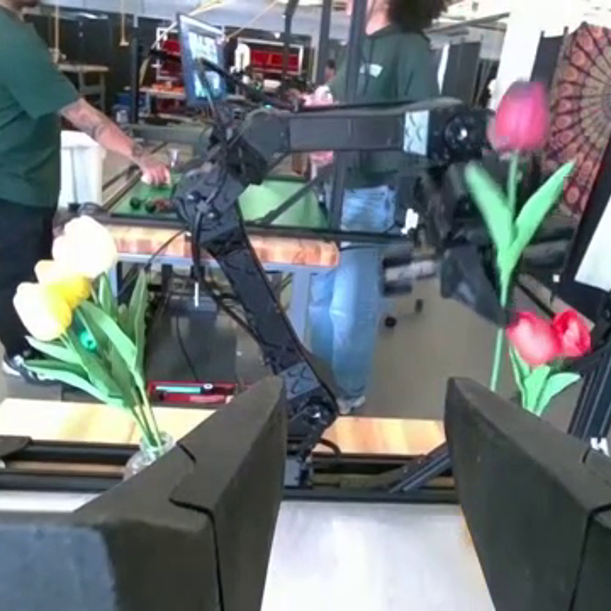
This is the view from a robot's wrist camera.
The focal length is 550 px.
Q: Please say if the red heads at [549, 333] is on the left or right of the tool.
A: Right.
